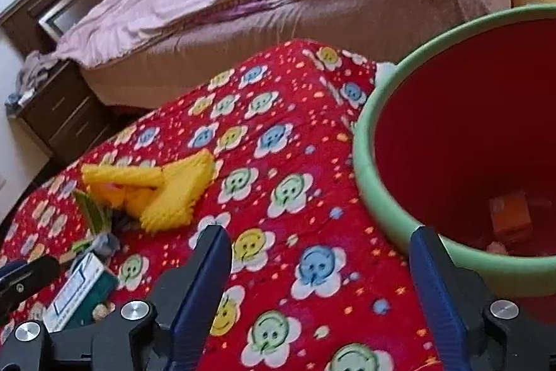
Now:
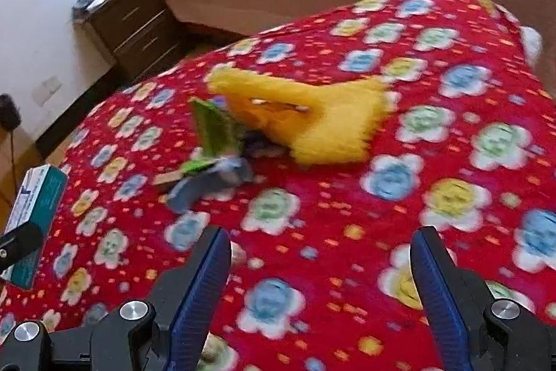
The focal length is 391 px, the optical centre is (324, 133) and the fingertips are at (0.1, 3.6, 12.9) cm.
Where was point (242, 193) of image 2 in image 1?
[114, 261]
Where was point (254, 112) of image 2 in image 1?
[109, 196]
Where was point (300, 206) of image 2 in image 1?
[149, 266]
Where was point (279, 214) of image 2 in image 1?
[137, 274]
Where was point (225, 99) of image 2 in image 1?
[90, 189]
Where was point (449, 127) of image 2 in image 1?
[253, 185]
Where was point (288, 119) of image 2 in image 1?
[140, 197]
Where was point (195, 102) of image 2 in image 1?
[78, 193]
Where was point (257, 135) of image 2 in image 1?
[121, 213]
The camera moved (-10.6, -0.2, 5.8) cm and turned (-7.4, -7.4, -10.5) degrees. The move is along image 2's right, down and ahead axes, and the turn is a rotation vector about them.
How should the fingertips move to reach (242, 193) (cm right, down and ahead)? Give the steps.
Match in image 1: (114, 261)
Lens distortion: too large to triangulate
Estimated depth ~ 28.7 cm
Right of the camera ~ -6.2 cm
Down from the camera ~ 4.5 cm
From the fingertips = (right, down, depth) - fingertips = (-6.2, 4.5, 28.7) - (0.1, 3.6, 12.9) = (-6.3, 0.9, 15.8) cm
If I closed now, would that point be between the fingertips? no
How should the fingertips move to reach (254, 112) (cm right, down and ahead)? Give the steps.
Match in image 1: (109, 196)
Lens distortion: too large to triangulate
Estimated depth ~ 28.5 cm
Right of the camera = (x - centre x) * depth / focal length = (254 - 324) * 28.5 / 391 = -5.1 cm
Down from the camera = (y - centre y) * depth / focal length = (112 - 133) * 28.5 / 391 = -1.5 cm
From the fingertips = (right, down, depth) - fingertips = (-5.1, -1.5, 28.5) - (0.1, 3.6, 12.9) = (-5.2, -5.1, 15.6) cm
If I closed now, would that point be between the fingertips? no
